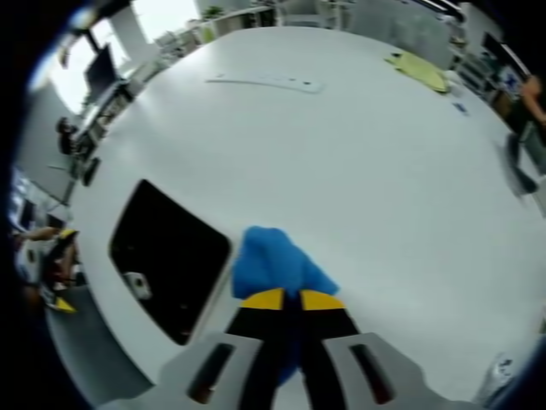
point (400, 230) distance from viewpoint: 0.177m
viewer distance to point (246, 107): 0.276m
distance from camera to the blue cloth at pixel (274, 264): 0.119m
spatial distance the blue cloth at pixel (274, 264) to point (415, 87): 0.509m
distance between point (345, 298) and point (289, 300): 0.089m
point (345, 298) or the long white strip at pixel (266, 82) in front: point (345, 298)
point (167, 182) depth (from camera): 0.236m
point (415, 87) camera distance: 0.282m
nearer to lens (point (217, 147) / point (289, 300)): point (289, 300)
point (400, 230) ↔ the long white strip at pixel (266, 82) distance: 0.357m
